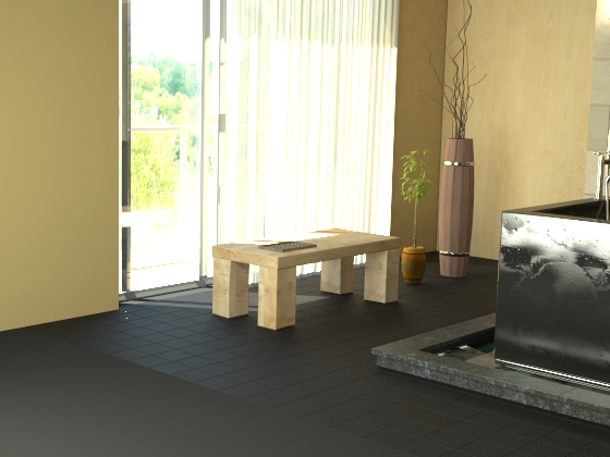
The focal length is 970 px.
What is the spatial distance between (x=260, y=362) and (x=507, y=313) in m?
1.17

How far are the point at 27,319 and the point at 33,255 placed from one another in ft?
1.14

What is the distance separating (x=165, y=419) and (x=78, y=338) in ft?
4.29

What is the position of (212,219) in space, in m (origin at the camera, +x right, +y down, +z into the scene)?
(-0.61, -0.06, 6.35)

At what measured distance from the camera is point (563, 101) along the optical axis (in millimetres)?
7188

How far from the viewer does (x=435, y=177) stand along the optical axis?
7.92m

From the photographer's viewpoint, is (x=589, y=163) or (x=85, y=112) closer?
(x=85, y=112)

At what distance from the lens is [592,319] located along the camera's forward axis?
4.28m

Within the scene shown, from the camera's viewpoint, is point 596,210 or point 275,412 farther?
point 596,210

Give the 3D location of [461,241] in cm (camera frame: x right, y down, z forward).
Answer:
(109, 9, 684)

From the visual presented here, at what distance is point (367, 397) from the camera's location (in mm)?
4114

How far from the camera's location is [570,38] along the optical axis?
7113 mm

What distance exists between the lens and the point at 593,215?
16.6ft

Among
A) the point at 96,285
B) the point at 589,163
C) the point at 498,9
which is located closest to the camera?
the point at 96,285

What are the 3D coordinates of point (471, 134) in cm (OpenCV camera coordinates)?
(131, -75, 772)

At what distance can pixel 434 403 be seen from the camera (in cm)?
407

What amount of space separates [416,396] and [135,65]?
272 centimetres

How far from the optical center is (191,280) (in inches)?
245

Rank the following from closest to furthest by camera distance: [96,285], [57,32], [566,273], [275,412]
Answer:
[275,412] < [566,273] < [57,32] < [96,285]

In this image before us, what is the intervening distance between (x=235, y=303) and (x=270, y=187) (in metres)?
1.15

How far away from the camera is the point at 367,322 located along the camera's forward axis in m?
5.46

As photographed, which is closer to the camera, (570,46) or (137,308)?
(137,308)

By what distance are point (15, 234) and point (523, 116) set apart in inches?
161
